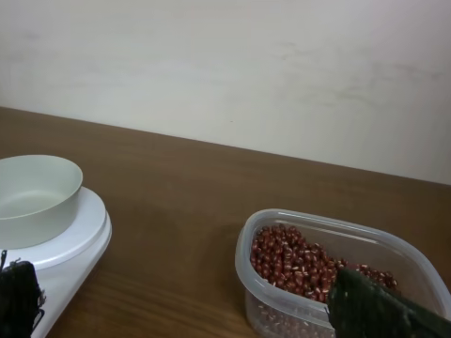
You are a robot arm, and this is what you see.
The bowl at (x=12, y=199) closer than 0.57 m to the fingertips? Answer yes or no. Yes.
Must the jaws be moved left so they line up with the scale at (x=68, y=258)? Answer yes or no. Yes.
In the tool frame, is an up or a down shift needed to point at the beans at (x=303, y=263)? For pointing at the beans at (x=303, y=263), the required vertical shift in the gripper's own frame is down.
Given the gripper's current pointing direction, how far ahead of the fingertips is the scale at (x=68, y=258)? In the pointing direction, the distance still to close between the jaws and the scale at (x=68, y=258) is 0.156 m.
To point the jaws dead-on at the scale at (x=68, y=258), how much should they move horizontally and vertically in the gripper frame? Aligning the claw with the scale at (x=68, y=258) in the gripper's frame takes 0.116 m to the left and 0.129 m down.
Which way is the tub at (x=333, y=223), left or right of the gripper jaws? Relative to the gripper, the tub at (x=333, y=223) is on the right.
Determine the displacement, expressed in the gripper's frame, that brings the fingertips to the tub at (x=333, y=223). The fingertips will meet the tub at (x=333, y=223) after a gripper-frame move of 0.142 m to the right, 0.103 m down and 0.179 m forward.
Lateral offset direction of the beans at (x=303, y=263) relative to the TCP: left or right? For alignment with the beans at (x=303, y=263), the direction of travel is right.
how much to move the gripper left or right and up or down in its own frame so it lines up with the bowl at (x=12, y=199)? To center the bowl at (x=12, y=199) on the tool axis, the gripper moves 0.203 m to the left and 0.106 m down.
